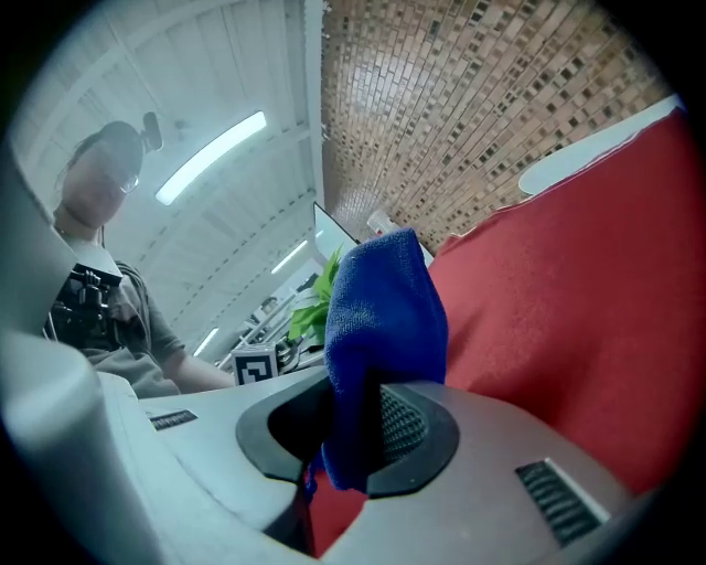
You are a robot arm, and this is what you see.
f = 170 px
Please tell me the depth of the cloth at x=383, y=320 as seen from the camera.
Answer: 0.09 m
How far is point x=349, y=219 from where the picture was taken?
Answer: 3.32 m
From the camera, how far is point x=405, y=199?
Answer: 1.81 m
Checking: how far is point x=279, y=200 from my camera right now?
Answer: 3.19 m
Guess how far point x=373, y=322 is from the lens.
Answer: 0.09 m
closer one? point x=227, y=249 / point x=245, y=278
Answer: point x=227, y=249
